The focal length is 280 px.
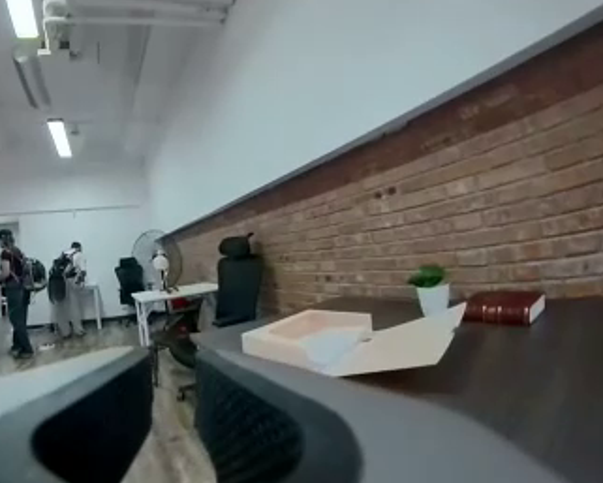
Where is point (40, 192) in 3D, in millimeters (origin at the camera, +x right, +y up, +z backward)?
(-4235, 767, -3295)

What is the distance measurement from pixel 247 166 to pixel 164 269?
121.3 cm

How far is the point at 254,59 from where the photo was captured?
63.30 inches

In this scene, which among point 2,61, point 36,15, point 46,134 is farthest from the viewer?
point 46,134

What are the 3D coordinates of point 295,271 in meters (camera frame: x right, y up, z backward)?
(-0.031, -0.188, -1.844)

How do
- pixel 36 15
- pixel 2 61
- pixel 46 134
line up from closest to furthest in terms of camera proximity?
pixel 36 15, pixel 2 61, pixel 46 134

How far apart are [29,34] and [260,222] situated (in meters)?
2.361

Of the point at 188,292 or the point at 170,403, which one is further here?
the point at 188,292

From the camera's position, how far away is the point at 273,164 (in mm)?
1654

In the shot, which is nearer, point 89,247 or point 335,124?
point 335,124

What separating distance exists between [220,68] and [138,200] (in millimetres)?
3374

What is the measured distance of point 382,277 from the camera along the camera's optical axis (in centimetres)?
136.6

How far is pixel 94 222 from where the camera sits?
3.878m

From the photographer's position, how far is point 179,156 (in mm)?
2971

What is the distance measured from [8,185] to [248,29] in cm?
471.5

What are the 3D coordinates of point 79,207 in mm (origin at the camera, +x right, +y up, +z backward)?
(-3637, 526, -3721)

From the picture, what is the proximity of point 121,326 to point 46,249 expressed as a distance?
6.110ft

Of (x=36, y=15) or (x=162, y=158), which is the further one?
(x=162, y=158)

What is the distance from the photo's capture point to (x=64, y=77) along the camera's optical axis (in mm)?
1652

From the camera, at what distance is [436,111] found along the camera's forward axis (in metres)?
1.058

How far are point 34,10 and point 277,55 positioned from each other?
1761 mm

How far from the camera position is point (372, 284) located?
1412 mm

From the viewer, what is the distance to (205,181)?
2466 mm
